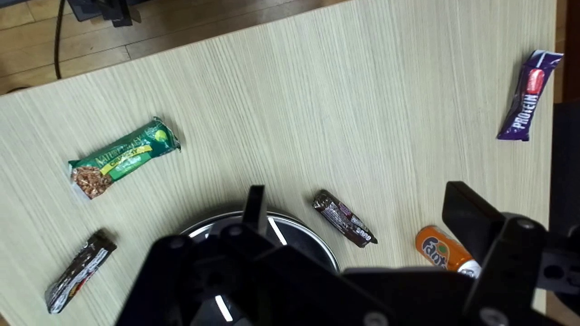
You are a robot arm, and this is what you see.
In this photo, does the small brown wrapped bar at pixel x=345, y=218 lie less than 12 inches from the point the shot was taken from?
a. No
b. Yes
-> a.
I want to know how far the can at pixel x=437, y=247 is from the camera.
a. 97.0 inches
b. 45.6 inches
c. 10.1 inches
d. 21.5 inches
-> d.
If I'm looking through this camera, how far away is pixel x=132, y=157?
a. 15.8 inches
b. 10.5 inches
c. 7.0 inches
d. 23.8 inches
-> a.
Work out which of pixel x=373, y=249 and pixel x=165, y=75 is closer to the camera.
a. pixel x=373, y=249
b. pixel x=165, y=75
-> b.
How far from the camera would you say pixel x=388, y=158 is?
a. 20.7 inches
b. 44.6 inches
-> a.
